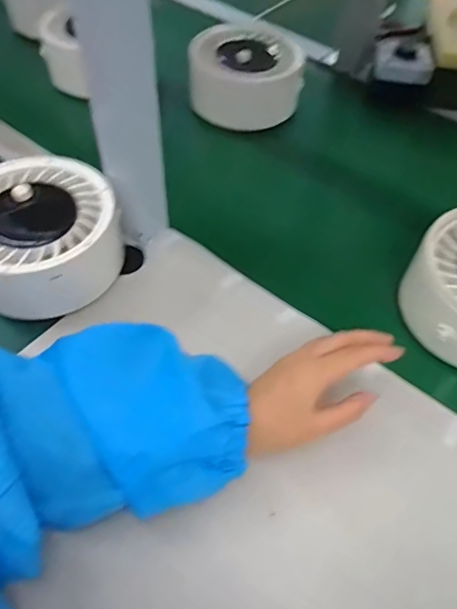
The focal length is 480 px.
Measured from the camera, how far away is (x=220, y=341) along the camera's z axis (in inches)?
16.65

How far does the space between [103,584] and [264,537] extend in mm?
110

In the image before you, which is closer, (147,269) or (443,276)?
(443,276)

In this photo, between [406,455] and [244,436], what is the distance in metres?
0.14

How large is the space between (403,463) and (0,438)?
28.3cm

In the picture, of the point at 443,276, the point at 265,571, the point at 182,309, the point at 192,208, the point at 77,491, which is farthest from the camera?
the point at 192,208

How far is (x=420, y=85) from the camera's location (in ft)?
2.11

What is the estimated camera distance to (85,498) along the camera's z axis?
303mm

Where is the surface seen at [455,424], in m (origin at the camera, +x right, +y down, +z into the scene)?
(0.181, 0.096, 0.384)

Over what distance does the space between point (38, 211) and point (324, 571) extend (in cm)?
35.9

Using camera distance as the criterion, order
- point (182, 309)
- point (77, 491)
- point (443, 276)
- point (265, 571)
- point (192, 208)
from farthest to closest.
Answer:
point (192, 208) → point (182, 309) → point (443, 276) → point (265, 571) → point (77, 491)

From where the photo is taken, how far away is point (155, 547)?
32.2cm

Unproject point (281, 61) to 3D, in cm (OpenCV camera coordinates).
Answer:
(6.5, -29.8, 59.1)

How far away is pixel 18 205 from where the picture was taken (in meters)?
0.41

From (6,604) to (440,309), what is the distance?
14.70 inches

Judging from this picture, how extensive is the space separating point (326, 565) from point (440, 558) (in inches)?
3.15

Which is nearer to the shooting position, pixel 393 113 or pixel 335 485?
pixel 335 485

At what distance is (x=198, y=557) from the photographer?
0.33 metres

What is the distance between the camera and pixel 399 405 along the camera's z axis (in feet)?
1.27

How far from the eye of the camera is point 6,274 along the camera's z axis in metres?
0.38

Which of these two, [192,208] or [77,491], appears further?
[192,208]

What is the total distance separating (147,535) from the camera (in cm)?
32.3

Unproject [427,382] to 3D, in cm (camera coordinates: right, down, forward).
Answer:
(20.5, 8.0, 49.8)
